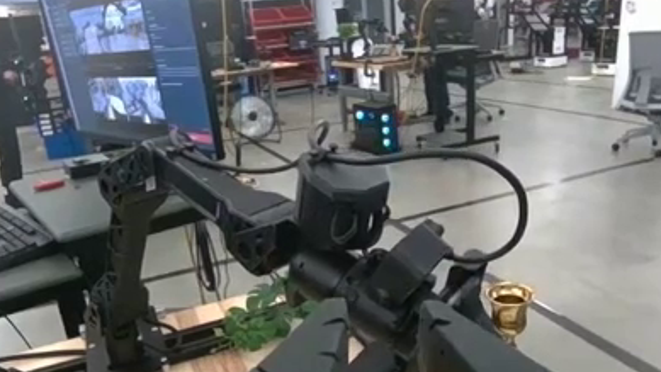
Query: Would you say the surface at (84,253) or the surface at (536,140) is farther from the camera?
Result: Between the surface at (84,253) and the surface at (536,140), the object deeper in the scene is the surface at (536,140).
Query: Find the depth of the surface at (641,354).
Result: The image puts the surface at (641,354) at a depth of 2.07 m.
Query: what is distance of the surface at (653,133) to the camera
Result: Along the camera's viewing axis, the surface at (653,133) is 4.62 m out.
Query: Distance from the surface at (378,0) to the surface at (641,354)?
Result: The segment joining the surface at (641,354) and the surface at (378,0) has a length of 4.62 m.
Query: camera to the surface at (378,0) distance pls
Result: From the viewpoint of this photo, the surface at (378,0) is 5.85 m away.
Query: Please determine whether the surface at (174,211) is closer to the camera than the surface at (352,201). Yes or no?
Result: No
